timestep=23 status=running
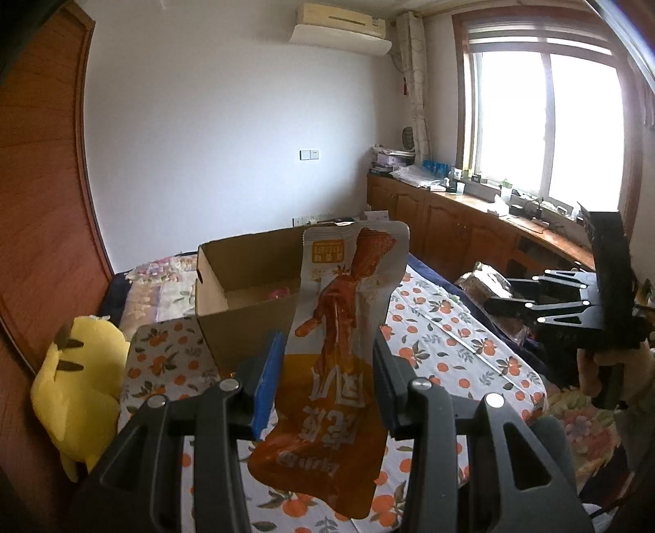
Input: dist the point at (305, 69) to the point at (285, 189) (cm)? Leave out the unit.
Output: 110.0
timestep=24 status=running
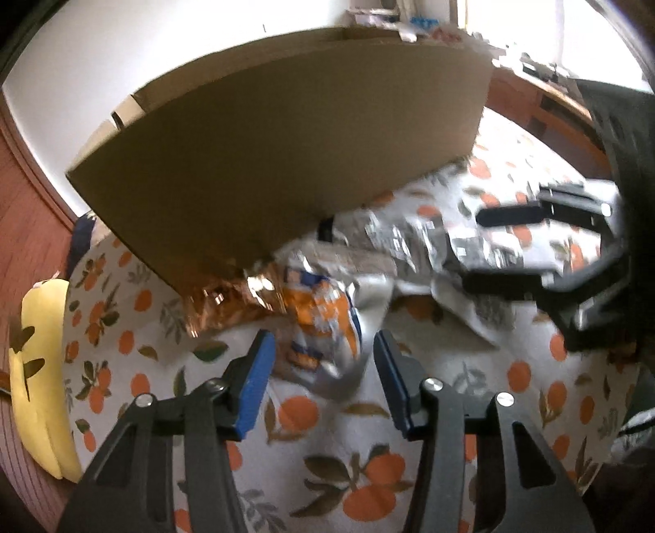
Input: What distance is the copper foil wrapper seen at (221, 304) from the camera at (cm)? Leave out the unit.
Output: 14.0
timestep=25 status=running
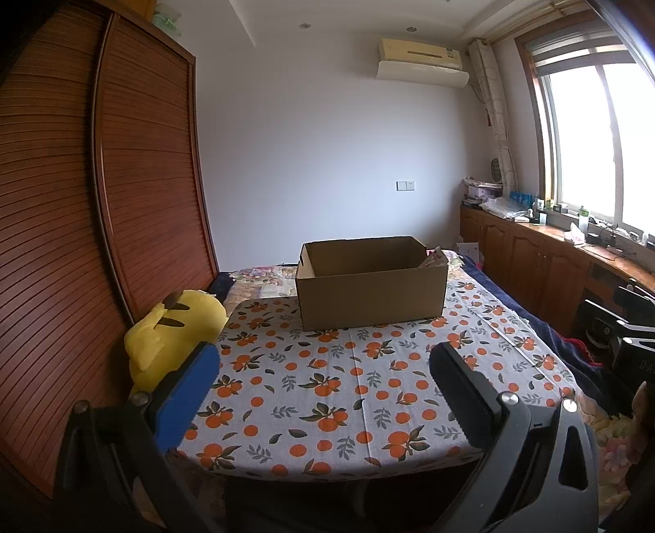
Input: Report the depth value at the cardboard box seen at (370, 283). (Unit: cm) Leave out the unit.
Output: 46.6
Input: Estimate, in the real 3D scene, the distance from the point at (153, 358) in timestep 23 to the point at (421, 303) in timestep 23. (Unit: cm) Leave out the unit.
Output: 54.2
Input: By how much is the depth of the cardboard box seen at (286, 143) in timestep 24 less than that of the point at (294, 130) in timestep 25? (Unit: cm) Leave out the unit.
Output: 181.1
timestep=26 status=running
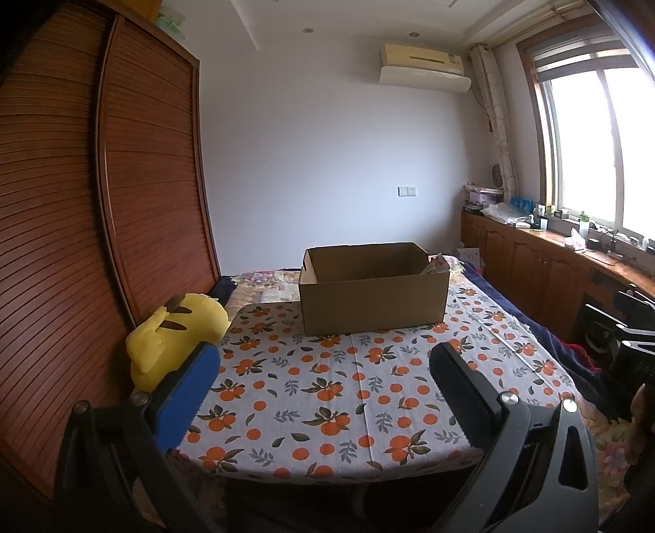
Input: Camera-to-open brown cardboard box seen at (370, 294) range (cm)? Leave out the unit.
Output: 47.4
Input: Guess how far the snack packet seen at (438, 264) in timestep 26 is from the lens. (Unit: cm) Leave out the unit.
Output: 50.5
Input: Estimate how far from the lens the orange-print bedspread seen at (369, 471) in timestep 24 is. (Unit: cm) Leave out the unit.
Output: 9.6
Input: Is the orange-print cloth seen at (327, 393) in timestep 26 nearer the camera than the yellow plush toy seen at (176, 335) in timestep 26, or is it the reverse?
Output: orange-print cloth
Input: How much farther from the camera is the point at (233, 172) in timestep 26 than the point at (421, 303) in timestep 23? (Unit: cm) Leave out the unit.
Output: 154.5
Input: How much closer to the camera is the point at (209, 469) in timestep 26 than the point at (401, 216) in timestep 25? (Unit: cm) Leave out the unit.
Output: 199.8
